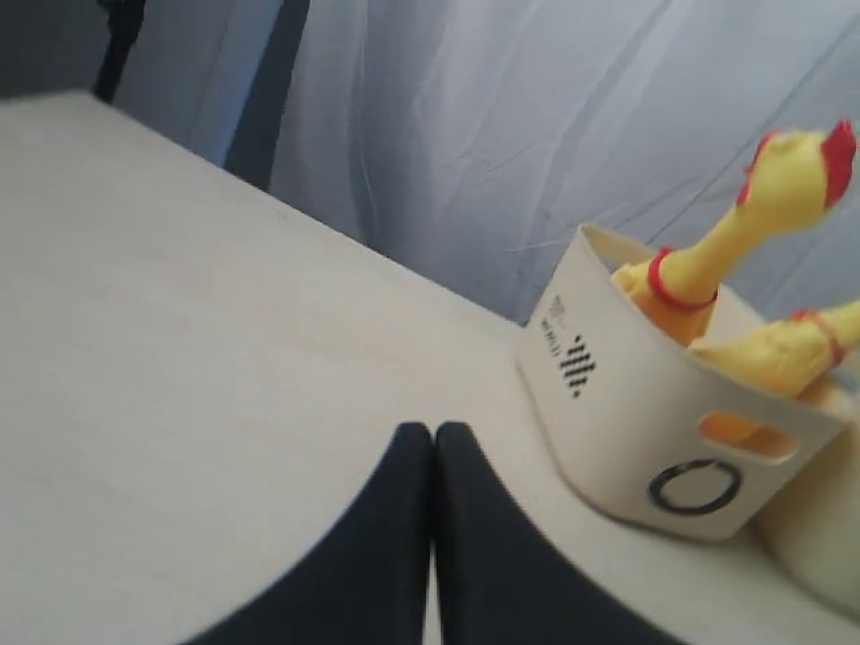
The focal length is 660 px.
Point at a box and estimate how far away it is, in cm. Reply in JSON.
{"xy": [622, 397], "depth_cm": 45.6}
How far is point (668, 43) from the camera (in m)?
0.715
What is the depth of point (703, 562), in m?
0.487
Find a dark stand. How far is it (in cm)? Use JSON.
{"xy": [117, 23], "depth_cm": 73.8}
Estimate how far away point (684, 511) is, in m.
0.477
